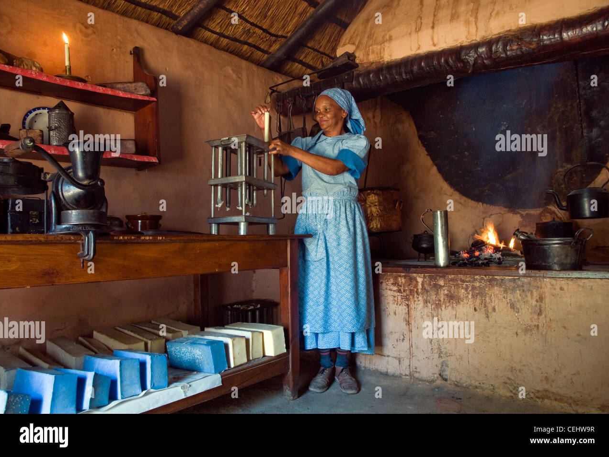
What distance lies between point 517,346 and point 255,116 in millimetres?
2283

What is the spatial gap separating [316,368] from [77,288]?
72.5 inches

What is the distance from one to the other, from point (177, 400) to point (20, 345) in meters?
1.30

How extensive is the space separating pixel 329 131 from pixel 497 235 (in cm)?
293

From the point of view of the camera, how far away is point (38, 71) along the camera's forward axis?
8.32ft

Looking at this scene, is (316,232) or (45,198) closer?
(45,198)

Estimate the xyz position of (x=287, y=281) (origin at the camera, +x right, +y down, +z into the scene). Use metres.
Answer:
(-0.10, 0.33, 2.64)

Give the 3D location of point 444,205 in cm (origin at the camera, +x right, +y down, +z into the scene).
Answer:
(177, -29, 532)

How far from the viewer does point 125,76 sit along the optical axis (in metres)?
3.21

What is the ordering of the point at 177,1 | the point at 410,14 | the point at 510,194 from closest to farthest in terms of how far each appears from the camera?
the point at 177,1
the point at 410,14
the point at 510,194

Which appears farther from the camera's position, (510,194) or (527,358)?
(510,194)

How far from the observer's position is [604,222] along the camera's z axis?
4.38 meters

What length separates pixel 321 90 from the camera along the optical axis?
4394 mm

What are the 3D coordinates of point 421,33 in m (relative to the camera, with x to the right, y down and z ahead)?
(1.10, -1.83, 3.96)

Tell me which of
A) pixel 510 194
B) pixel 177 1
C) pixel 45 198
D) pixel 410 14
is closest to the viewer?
pixel 45 198

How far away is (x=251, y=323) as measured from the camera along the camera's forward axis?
2787 millimetres

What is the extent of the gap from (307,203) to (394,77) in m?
1.91

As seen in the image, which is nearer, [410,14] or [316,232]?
[316,232]

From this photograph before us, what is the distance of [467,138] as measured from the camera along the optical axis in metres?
5.19

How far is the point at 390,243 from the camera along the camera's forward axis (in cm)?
569

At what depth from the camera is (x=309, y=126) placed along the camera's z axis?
15.6 feet

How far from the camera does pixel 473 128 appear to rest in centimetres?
516

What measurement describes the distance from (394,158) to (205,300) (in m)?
3.39
